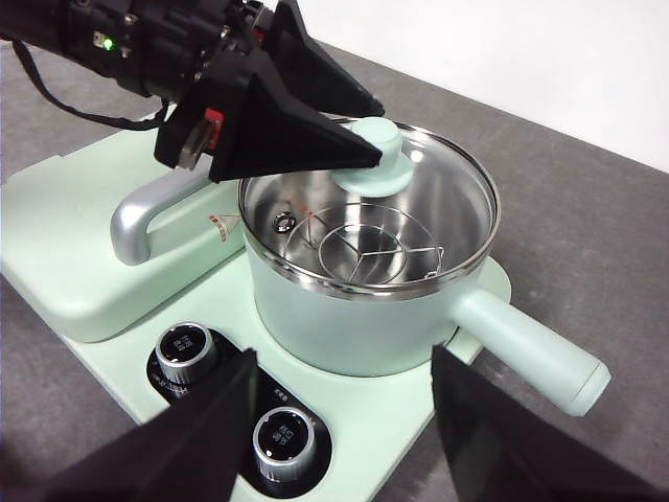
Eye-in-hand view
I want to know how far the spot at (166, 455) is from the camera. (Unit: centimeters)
Approximately 7.5 cm.

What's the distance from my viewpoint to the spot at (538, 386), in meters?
Approximately 0.249 m.

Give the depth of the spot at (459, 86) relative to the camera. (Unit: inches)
Approximately 27.2 in.

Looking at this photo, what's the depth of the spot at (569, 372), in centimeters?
Approximately 23.7 cm.

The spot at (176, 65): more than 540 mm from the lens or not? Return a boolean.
False

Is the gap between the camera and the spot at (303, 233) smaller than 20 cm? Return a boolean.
False

